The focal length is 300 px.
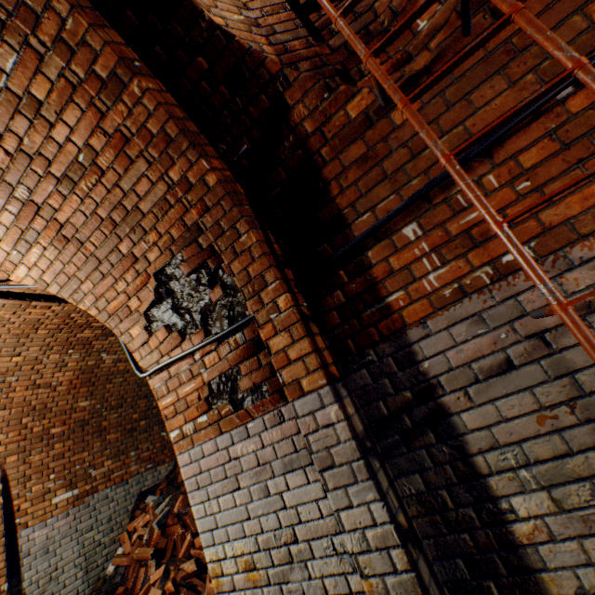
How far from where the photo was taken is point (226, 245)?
1813 millimetres

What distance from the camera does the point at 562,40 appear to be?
127 centimetres

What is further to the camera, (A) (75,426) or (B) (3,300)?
(A) (75,426)

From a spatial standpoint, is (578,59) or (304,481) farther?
(304,481)

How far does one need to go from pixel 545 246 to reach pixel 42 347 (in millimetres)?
6336

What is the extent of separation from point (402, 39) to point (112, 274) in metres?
2.53

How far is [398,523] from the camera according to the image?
134cm

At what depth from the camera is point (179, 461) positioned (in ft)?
7.58

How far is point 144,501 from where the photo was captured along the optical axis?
5.54 meters

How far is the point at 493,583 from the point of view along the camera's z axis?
1.29 m

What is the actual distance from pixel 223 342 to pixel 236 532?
4.15ft

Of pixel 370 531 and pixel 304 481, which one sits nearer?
pixel 370 531

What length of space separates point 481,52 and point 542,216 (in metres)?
0.82

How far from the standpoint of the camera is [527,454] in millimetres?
1273

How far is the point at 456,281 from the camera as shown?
4.76 ft

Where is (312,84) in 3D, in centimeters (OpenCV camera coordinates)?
(8, -117, 163)

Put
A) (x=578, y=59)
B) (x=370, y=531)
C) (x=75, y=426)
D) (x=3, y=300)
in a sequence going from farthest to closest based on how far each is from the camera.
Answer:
(x=75, y=426) > (x=3, y=300) > (x=370, y=531) > (x=578, y=59)

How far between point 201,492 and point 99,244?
2.05 meters

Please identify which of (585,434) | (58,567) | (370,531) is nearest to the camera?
(585,434)

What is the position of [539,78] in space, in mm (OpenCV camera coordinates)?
(1066, -964, 1310)

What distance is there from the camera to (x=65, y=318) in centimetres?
442

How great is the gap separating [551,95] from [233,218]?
1574 millimetres

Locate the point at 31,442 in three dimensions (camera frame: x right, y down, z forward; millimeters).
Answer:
(-4459, 2420, 4980)
